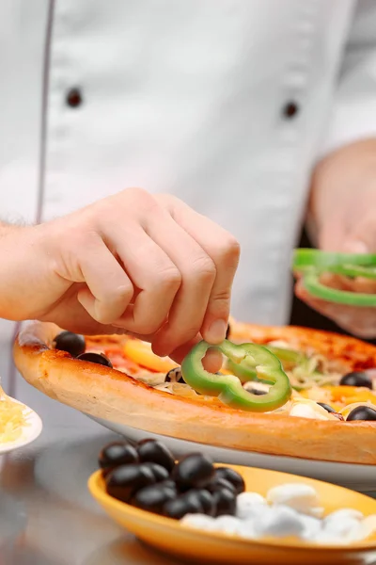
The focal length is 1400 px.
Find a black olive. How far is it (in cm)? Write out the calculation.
Pixel: (128, 481)
Edges: (106, 489), (151, 473)
Apparent size = √((151 − 106)² + (489 − 473)²) = 48 px
Actual size ≈ 2.4 cm
Depth = focal length × actual size / apparent size = 1400 × 2.4 / 48 = 70.0 cm
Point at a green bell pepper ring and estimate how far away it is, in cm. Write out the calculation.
Pixel: (233, 382)
Edges: (181, 363), (290, 388)
Apparent size = √((290 − 181)² + (388 − 363)²) = 112 px
Actual size ≈ 7.0 cm
Depth = focal length × actual size / apparent size = 1400 × 7.0 / 112 = 87.5 cm
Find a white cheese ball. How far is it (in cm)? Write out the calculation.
Pixel: (295, 497)
Edges: (268, 492), (319, 504)
Apparent size = √((319 − 268)² + (504 − 492)²) = 52 px
Actual size ≈ 2.7 cm
Depth = focal length × actual size / apparent size = 1400 × 2.7 / 52 = 72.7 cm
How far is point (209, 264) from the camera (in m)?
0.880
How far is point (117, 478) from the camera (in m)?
0.706
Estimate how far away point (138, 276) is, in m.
0.870
